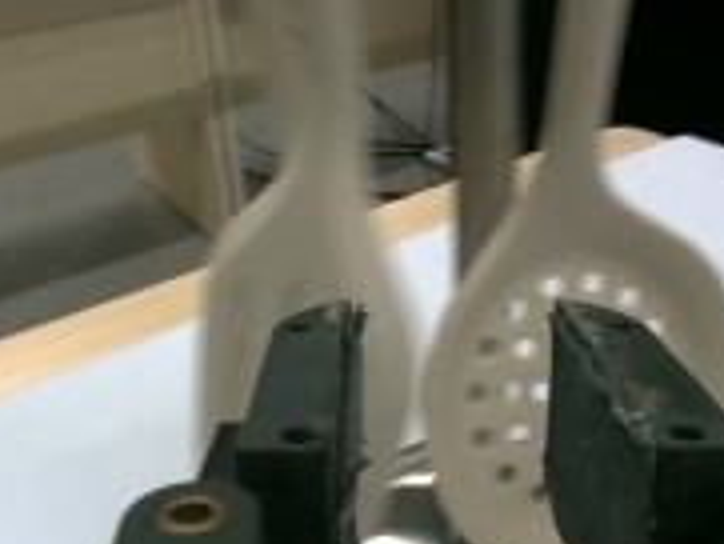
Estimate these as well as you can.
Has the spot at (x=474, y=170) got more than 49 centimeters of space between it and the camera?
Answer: No
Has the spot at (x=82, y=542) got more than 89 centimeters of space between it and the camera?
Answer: No
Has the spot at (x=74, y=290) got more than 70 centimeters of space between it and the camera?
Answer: Yes
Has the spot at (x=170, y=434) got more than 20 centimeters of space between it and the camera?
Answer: Yes
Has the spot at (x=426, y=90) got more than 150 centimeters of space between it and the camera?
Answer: Yes
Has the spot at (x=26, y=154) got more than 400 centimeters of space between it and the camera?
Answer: No
